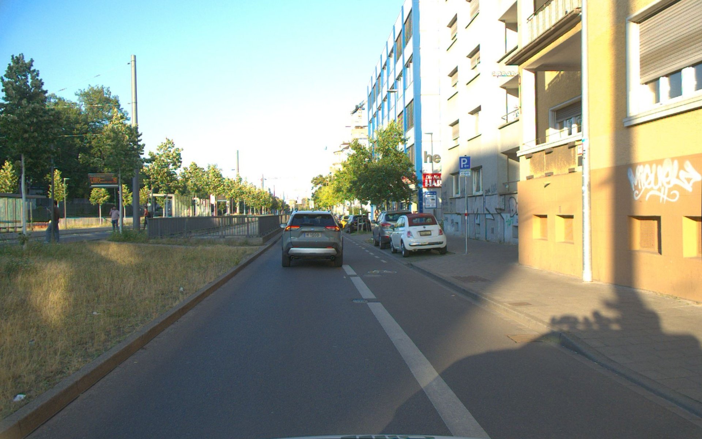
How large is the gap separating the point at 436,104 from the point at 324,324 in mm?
37765

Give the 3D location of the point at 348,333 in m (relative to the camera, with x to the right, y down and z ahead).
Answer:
(-0.10, 1.47, 7.76)

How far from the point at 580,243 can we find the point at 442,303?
4.19 m

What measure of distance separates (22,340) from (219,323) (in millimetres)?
2496

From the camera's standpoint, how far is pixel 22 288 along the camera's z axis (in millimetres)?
11353

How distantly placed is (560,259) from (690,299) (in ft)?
15.7

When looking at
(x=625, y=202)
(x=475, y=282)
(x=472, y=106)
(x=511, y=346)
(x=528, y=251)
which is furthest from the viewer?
(x=472, y=106)

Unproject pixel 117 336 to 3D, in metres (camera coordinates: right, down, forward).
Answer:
(-2.96, 1.41, 7.29)

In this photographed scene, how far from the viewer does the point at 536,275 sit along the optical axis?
13.0 metres

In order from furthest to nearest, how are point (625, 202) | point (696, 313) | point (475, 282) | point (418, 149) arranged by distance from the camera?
point (418, 149)
point (475, 282)
point (625, 202)
point (696, 313)

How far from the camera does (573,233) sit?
13.4 metres

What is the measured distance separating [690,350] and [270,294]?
7.45 metres

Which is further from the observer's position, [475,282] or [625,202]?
[475,282]

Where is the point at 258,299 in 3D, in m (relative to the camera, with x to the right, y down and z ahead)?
(-1.80, 1.46, 10.79)

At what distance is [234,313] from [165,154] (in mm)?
31990

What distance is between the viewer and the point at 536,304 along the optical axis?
9339 mm

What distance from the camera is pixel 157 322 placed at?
25.6 ft

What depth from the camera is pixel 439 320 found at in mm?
8611

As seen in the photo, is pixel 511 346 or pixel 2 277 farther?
pixel 2 277

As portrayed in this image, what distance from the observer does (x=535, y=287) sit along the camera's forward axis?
36.6 ft

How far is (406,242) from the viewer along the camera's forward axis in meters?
21.3

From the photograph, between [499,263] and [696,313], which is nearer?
[696,313]

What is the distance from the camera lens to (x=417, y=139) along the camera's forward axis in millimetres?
44231
